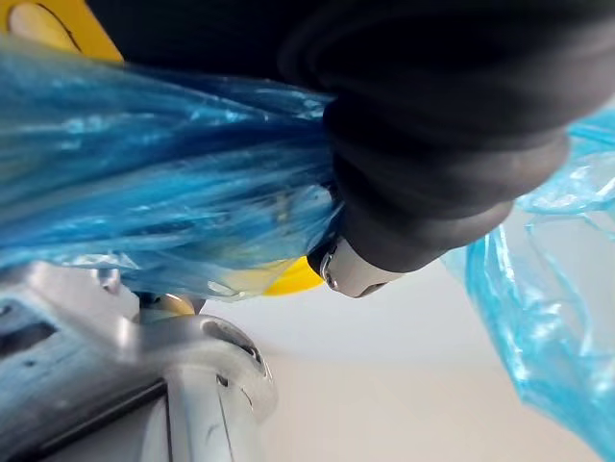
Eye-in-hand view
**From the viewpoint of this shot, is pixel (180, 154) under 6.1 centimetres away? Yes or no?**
No.

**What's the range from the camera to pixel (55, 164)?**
About 8.6 centimetres.

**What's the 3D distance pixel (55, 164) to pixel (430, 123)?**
About 10.5 centimetres.

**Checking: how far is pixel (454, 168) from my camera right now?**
About 6.1 centimetres.

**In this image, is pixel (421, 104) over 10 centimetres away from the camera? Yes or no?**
No.

